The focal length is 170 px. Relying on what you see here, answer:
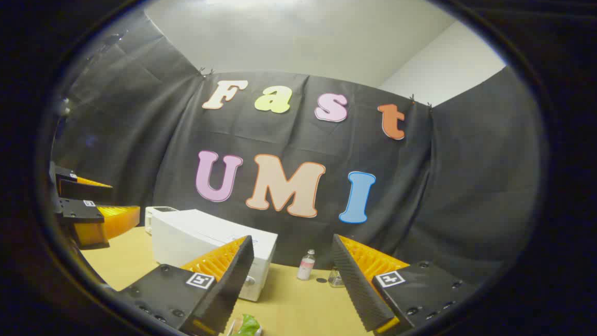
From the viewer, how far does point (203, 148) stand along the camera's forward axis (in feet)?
2.753

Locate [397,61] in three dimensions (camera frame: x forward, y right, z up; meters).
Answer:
(1.421, 1.296, 1.560)

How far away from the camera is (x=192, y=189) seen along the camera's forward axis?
0.775 meters

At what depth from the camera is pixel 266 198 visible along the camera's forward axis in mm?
763

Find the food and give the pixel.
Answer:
[243,332]

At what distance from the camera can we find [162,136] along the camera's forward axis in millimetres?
784

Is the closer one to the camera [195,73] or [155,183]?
[155,183]

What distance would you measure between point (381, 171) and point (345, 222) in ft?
1.167

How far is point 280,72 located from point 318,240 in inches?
48.85

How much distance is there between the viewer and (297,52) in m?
1.582

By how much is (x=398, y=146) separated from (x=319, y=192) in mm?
567

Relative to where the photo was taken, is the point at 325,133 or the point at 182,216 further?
the point at 325,133

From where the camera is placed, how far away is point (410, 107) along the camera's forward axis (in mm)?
911

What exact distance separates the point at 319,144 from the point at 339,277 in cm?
73.5

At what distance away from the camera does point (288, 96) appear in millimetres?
938

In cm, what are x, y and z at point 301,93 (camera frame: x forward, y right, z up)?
(94.6, 2.4, 53.3)

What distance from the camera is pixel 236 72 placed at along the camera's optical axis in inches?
40.65

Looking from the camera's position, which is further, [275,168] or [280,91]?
[280,91]
